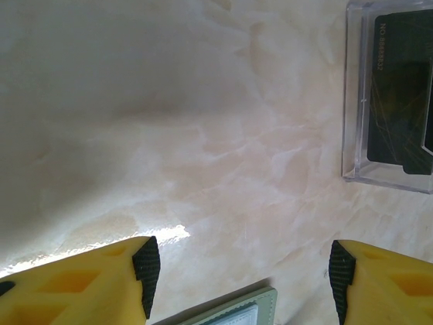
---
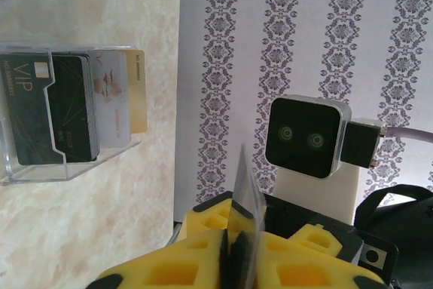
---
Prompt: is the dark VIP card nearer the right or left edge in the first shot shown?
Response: right

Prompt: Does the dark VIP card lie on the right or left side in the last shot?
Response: left

